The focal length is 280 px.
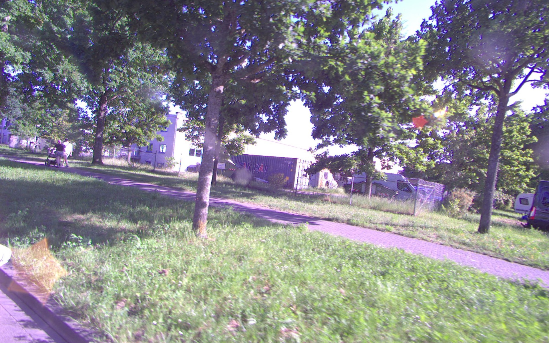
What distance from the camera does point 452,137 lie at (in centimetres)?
1710

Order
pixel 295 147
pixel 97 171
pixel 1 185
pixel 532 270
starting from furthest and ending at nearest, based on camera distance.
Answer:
pixel 295 147
pixel 97 171
pixel 1 185
pixel 532 270

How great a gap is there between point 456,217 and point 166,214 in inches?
541

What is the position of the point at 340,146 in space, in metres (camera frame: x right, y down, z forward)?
(1.65, -0.79, 7.15)

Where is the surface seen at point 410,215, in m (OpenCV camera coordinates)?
(6.16, 1.62, 12.93)

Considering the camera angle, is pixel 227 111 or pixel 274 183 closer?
pixel 227 111

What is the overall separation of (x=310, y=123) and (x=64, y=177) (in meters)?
11.7

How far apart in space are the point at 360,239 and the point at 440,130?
2741 millimetres

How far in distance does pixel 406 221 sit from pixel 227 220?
7.16 m

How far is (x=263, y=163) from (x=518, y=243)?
77.3 feet

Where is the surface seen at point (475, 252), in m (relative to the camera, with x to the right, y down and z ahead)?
(4.85, 1.72, 6.86)

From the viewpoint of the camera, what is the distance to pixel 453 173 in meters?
17.0

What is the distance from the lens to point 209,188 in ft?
16.8

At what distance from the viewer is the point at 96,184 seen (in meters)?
10.9

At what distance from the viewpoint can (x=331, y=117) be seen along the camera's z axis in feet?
23.1

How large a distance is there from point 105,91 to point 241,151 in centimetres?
1113

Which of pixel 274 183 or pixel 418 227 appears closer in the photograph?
pixel 418 227

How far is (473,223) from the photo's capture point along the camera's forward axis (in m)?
12.6

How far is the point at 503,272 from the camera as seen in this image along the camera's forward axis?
5.39 metres

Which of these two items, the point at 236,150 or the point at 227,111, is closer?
the point at 227,111

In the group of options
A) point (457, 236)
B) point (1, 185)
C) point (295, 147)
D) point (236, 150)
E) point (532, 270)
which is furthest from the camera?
point (295, 147)

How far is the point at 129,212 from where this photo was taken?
688cm

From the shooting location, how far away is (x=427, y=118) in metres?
4.71
